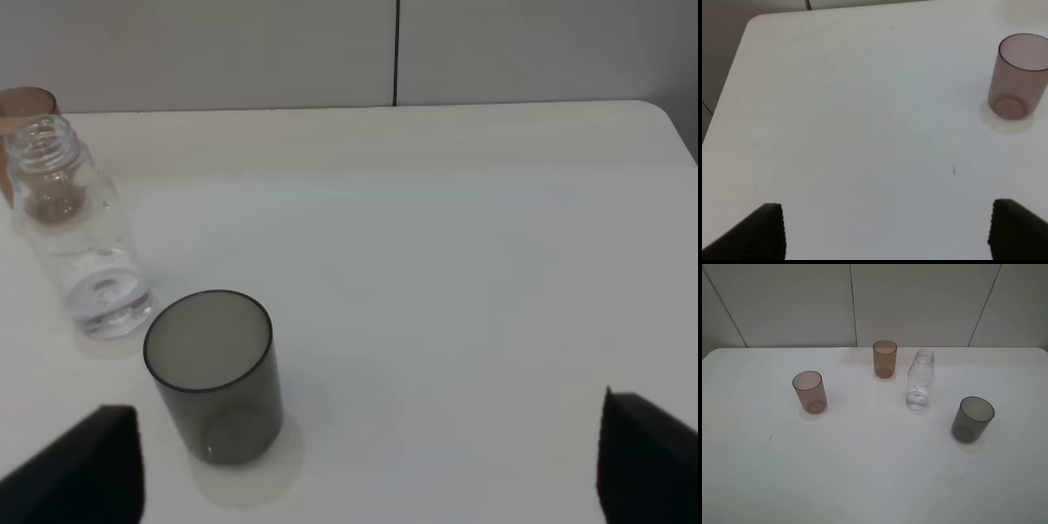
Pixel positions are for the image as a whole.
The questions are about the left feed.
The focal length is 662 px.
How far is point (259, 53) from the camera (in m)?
0.643
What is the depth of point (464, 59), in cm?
64.3
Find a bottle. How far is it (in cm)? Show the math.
Pixel: (75, 251)
Edge pixels: (17, 129), (138, 326)
Size in pixels = sqrt((138 - 17)**2 + (326 - 129)**2) = 231 px
Real size ~ 15.1 cm
Distance from the camera = focal length * real size / size in pixels = 662 * 15.1 / 231 = 43.3 cm
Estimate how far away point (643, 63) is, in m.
0.647
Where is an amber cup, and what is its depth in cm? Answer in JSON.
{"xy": [27, 103], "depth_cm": 53.3}
